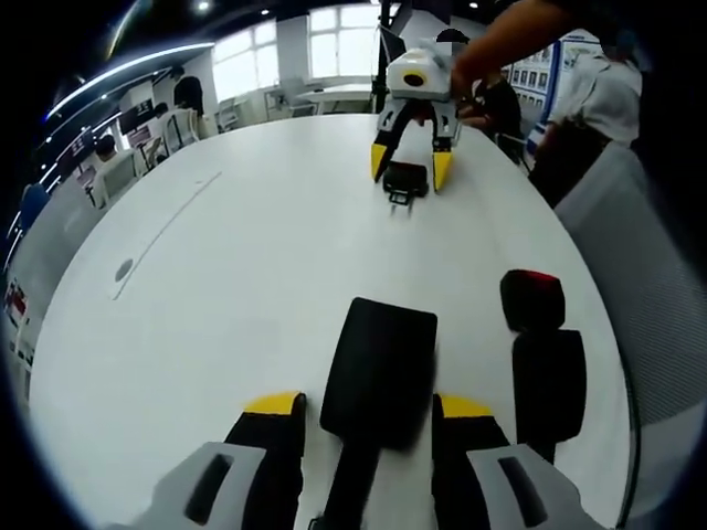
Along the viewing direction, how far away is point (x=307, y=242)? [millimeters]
around 207 mm
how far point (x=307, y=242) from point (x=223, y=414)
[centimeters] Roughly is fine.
around 16 cm
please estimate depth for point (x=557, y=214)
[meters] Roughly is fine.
around 0.26 m
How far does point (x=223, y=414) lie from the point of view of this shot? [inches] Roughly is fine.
around 4 in
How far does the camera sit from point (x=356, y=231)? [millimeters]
around 216 mm
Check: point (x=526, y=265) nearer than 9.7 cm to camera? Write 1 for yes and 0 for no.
0
